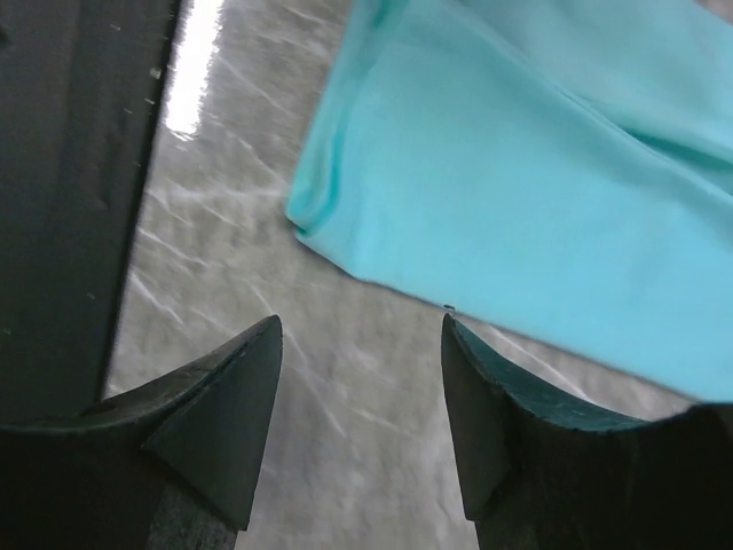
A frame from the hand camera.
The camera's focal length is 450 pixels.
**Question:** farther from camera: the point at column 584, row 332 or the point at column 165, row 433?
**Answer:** The point at column 584, row 332

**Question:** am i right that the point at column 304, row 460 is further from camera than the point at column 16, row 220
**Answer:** Yes

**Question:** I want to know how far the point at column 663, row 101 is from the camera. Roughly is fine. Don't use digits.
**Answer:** Twenty-five centimetres

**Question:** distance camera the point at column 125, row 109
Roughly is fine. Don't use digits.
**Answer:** Twenty centimetres

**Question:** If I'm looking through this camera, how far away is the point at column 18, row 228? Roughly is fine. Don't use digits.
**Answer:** Nineteen centimetres

